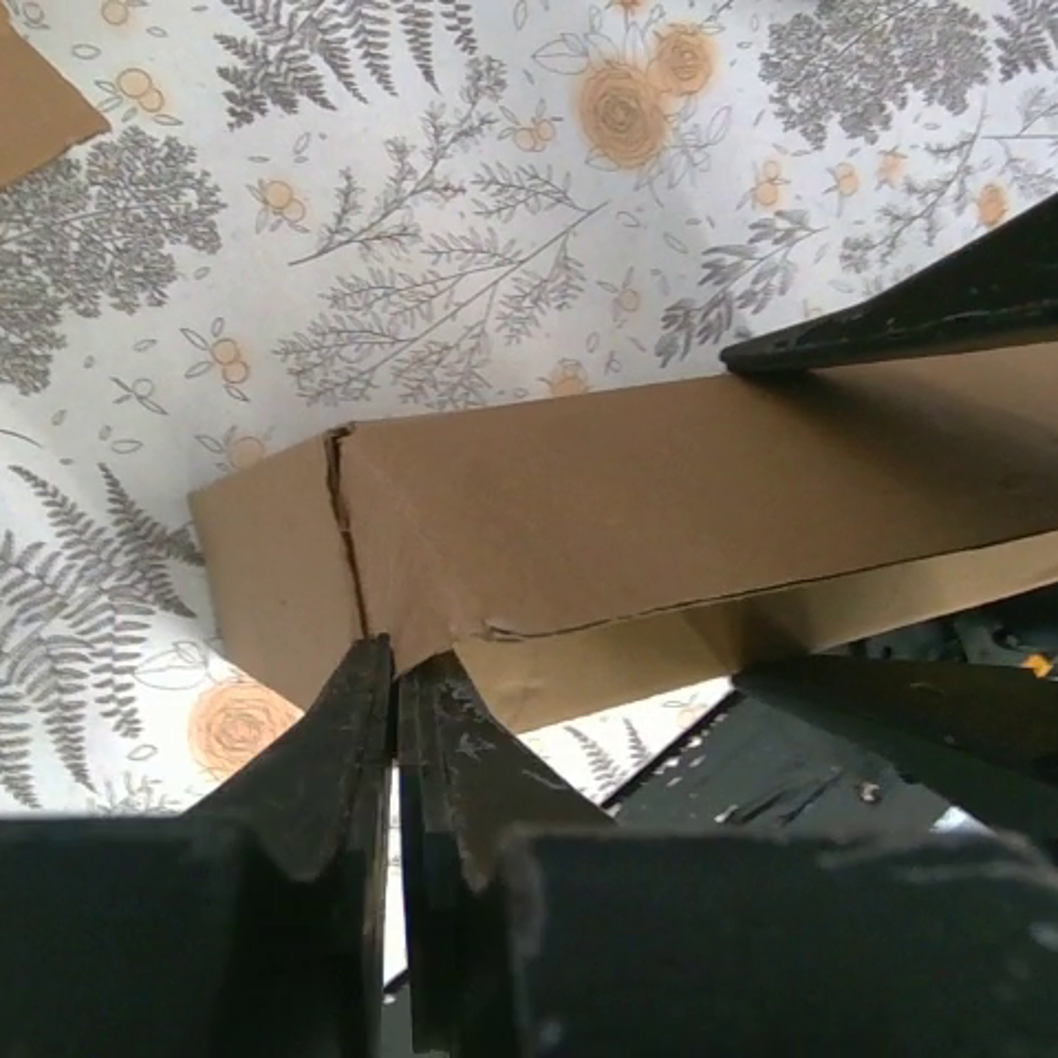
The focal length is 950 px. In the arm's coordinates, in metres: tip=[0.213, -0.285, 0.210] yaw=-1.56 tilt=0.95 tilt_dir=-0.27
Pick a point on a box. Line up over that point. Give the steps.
Box: at (627, 538)
Spot straight below the gripper: (289, 627)
Gap right in the image ≈ 0.027 m
Gap up in the image ≈ 0.019 m
Image right, in the arm's axes = (cos(yaw), sin(yaw)) = (cos(-1.56), sin(-1.56)) = (0.011, -1.000)
Image up, in the arm's axes = (-sin(yaw), cos(yaw)) = (1.000, 0.011)
Move = gap right * image right + gap up * image up = 0.027 * (0.011, -1.000) + 0.019 * (1.000, 0.011) = (0.019, -0.027) m
Target = tip + move = (0.213, -0.285) + (0.019, -0.027) = (0.232, -0.312) m
Length of the move = sqrt(0.019^2 + (-0.027)^2) = 0.033 m
Already lined up (within 0.02 m)? 0.033 >= 0.02, so no
